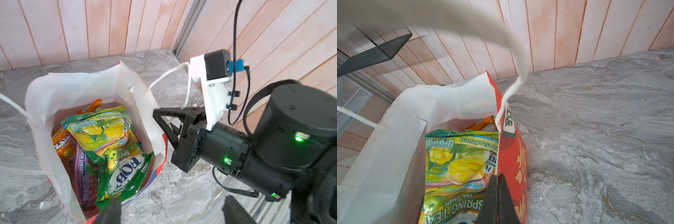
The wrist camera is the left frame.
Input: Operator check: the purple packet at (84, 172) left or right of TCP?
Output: Left
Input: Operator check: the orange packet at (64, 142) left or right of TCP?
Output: Left
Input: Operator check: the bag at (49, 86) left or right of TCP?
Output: Left
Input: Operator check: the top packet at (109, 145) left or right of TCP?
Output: Left
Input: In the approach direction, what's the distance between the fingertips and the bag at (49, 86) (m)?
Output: 0.170 meters
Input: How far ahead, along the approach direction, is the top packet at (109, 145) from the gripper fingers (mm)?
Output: 150 millimeters
